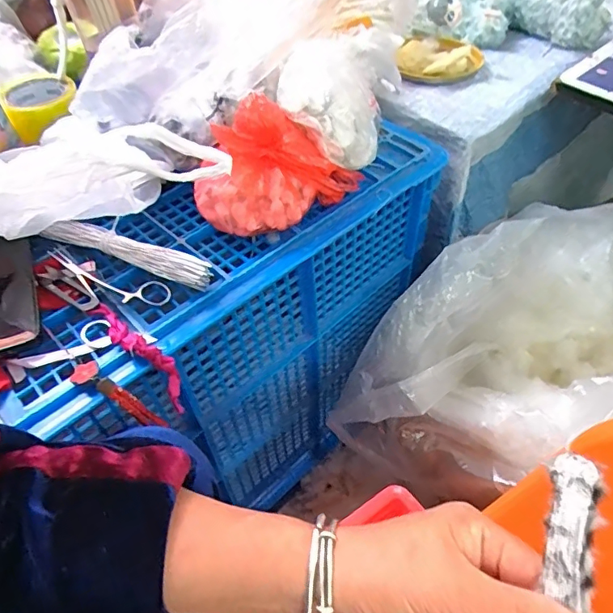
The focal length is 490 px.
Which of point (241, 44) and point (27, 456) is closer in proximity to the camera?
point (27, 456)

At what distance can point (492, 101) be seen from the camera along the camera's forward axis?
2.192ft

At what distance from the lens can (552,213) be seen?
2.063 feet

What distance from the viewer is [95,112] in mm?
499

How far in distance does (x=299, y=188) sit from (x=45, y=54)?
483 mm

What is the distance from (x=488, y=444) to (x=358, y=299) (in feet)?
0.776

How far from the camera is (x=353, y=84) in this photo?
55.6 cm

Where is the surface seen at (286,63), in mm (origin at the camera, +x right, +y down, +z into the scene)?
(-21, -261, 532)

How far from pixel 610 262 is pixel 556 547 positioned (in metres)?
0.567

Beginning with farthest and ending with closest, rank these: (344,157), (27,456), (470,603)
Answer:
(344,157) > (27,456) > (470,603)

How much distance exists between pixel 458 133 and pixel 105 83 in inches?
16.36

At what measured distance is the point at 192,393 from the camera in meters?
0.516

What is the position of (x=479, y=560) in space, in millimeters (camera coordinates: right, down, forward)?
(86, 126, 246)

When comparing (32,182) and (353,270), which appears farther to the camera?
(353,270)

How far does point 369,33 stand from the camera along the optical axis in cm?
54.8

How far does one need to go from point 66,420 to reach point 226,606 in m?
0.209

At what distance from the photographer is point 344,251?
0.573 m

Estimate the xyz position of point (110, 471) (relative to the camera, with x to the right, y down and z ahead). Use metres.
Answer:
(-0.117, 0.098, 0.295)

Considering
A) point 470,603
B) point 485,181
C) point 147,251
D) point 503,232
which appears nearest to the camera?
point 470,603

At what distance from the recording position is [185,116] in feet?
1.720

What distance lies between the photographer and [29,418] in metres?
0.387

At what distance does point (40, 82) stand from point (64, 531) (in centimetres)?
60.7

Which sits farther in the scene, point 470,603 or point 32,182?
point 32,182
